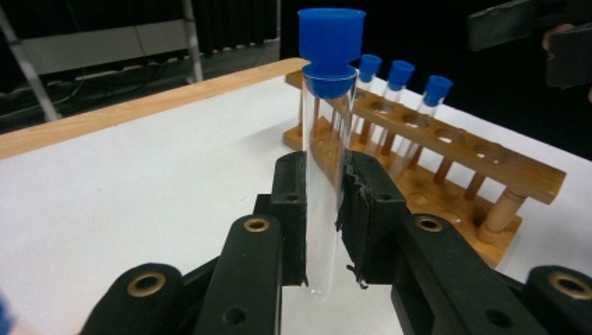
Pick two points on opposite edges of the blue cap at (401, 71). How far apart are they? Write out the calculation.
Physical size ≈ 2.3 cm
Opposite edges: (395, 89), (405, 61)
Apparent size = √((405 − 395)² + (89 − 61)²) = 30 px
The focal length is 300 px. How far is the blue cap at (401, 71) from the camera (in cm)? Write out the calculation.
Distance = focal length × physical size / apparent size = 300 × 2.3 / 30 = 23.0 cm
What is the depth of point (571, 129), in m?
0.77
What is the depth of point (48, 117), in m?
1.40
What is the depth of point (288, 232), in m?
0.08
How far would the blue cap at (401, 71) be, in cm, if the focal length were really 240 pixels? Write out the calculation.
Distance = focal length × physical size / apparent size = 240 × 2.3 / 30 = 18.4 cm
